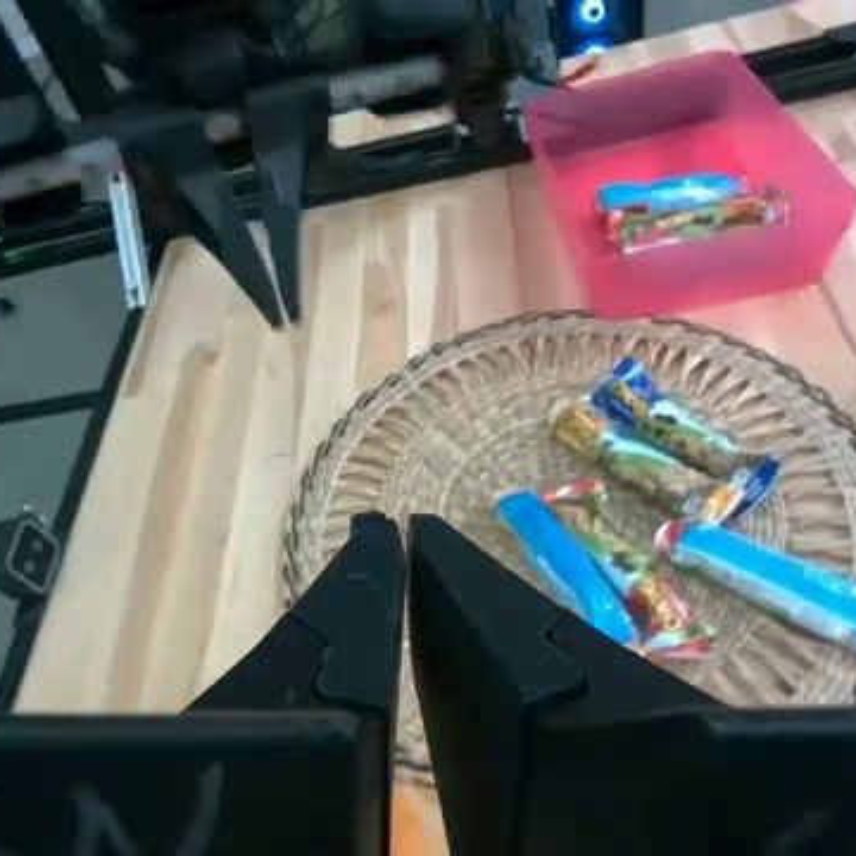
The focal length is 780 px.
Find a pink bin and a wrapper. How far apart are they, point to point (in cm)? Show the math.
Pink bin: at (683, 117), depth ≈ 71.6 cm
Wrapper: at (788, 583), depth ≈ 40.4 cm
Gap across the image ≈ 37.7 cm
Depth gap = 71.6 - 40.4 = 31.2 cm
Distance = sqrt(gap across the image^2 + depth gap^2) = sqrt(37.7^2 + 31.2^2) = 48.9 cm
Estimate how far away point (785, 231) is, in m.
0.530
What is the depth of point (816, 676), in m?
0.391
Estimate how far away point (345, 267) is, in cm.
74.1
